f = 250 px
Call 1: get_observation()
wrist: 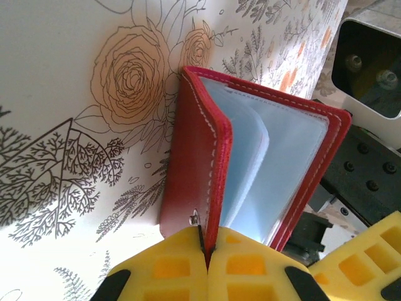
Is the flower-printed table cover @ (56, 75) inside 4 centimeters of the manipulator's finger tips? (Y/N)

N

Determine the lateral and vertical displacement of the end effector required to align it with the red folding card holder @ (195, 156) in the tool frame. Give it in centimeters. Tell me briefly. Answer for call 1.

Adjust 0.5 centimeters left and 2.8 centimeters up.

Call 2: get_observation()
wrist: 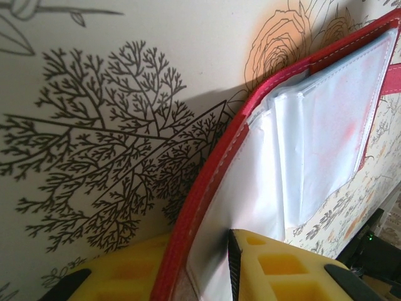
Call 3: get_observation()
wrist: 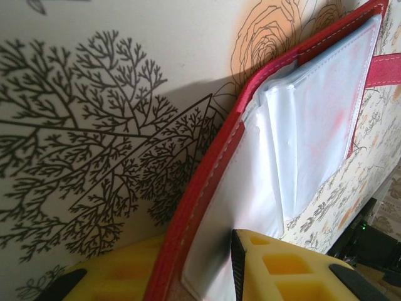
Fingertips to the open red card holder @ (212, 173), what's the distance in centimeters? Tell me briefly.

Close to 3.8 centimeters.

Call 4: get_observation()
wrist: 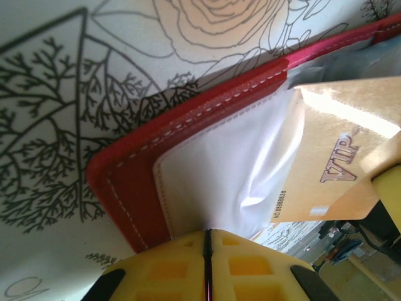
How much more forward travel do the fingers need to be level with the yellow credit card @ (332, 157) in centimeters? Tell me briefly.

Still 1.4 centimeters.

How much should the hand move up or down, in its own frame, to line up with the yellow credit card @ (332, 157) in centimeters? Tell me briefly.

Jog 2.9 centimeters up.

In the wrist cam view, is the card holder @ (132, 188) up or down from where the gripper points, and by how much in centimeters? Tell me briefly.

Should be 3.8 centimeters up.

